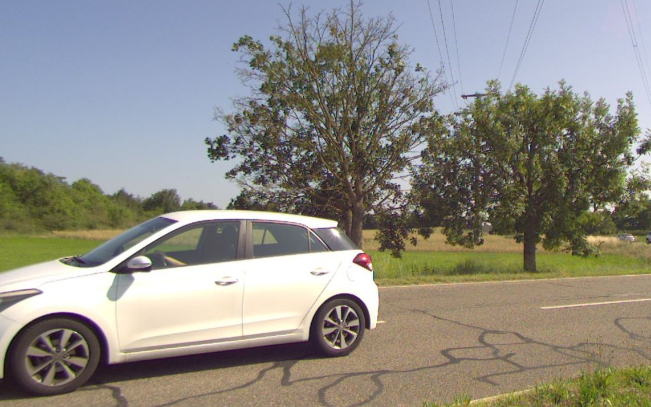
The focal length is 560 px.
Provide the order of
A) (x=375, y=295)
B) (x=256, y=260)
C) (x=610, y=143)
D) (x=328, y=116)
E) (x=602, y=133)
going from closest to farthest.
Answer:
1. (x=256, y=260)
2. (x=375, y=295)
3. (x=328, y=116)
4. (x=610, y=143)
5. (x=602, y=133)

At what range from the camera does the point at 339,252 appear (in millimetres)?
6013

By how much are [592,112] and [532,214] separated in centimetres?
378

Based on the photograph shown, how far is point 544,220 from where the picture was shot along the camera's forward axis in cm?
1557

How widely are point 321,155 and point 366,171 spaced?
1226 millimetres

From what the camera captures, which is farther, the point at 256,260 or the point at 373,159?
the point at 373,159

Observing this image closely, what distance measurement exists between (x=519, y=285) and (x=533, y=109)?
6975mm

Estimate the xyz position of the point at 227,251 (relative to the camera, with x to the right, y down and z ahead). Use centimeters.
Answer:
(-89, 43, 531)

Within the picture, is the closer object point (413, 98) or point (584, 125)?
point (413, 98)

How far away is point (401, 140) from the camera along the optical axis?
14.0 metres

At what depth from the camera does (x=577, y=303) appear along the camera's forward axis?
8.93 metres

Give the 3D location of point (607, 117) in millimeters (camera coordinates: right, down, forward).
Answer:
(8325, -2461, 15772)

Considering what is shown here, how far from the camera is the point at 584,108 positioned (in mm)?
15993

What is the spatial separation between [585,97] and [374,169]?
21.9ft

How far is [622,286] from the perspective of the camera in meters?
11.1

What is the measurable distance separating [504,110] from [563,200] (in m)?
3.16

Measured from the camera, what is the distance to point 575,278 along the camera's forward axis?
1256 cm

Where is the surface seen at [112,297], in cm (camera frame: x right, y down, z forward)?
(-178, 76, 497)

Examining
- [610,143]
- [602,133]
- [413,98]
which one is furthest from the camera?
[602,133]

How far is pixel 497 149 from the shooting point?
1512 cm

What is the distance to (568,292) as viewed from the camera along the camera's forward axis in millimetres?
10252

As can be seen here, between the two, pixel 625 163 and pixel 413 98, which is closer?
pixel 413 98

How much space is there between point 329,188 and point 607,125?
8.40 m
